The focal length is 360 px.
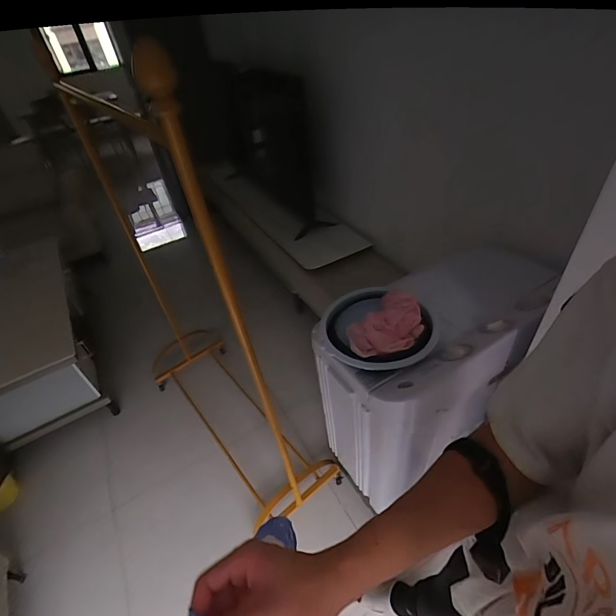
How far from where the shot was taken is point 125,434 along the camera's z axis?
1681 millimetres

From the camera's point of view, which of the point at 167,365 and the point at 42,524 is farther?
the point at 167,365

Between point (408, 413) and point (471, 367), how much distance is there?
18.8 cm

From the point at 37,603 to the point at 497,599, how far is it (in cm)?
152.9

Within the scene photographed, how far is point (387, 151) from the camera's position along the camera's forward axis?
3.337 feet

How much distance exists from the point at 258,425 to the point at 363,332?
1.008 m

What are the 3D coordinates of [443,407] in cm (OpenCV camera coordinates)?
(30.5, 22.4, 81.3)

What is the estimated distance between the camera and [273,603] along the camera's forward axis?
285 millimetres

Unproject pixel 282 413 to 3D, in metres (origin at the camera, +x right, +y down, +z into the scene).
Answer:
(-0.119, 0.497, 1.687)

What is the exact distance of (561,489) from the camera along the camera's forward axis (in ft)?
1.191

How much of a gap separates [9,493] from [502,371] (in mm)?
1794

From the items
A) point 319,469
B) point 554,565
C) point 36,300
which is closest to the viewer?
point 554,565

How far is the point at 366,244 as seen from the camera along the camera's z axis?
173.2cm

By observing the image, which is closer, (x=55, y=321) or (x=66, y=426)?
(x=66, y=426)

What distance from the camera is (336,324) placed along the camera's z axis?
0.954m

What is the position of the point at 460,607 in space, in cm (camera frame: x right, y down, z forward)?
(18.7, 36.7, 44.1)

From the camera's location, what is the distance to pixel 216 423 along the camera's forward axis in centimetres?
160.2

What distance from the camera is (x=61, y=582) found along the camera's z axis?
49.56 inches

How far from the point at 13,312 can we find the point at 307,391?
1.609m

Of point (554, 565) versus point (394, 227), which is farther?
point (394, 227)

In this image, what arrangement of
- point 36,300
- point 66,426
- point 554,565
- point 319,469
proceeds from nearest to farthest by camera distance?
point 554,565, point 319,469, point 66,426, point 36,300

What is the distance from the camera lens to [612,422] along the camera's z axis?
0.266 m

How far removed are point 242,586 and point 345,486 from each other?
1248 millimetres
